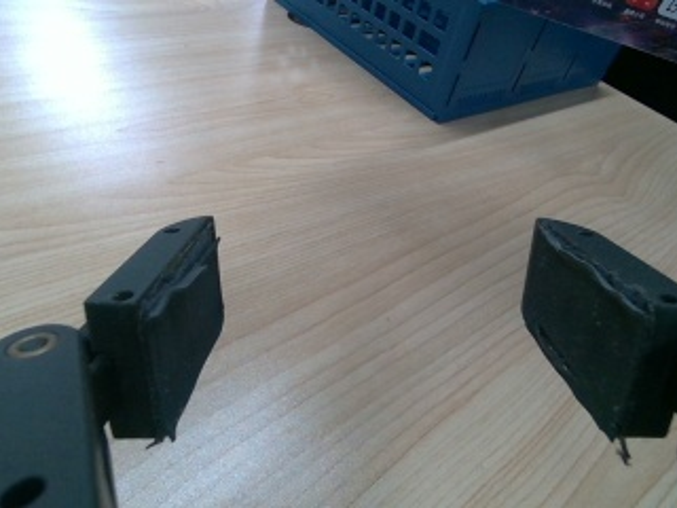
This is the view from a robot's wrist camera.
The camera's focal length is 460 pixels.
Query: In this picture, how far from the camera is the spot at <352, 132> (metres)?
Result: I'd say 0.32 metres.
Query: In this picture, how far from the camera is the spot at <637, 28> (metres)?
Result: I'd say 0.20 metres.
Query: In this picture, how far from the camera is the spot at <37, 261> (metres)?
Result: I'd say 0.20 metres.
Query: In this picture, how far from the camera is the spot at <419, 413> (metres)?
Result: I'd say 0.18 metres.
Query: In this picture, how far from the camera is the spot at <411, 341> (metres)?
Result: I'd say 0.20 metres.
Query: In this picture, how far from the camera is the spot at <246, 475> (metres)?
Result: I'd say 0.15 metres.
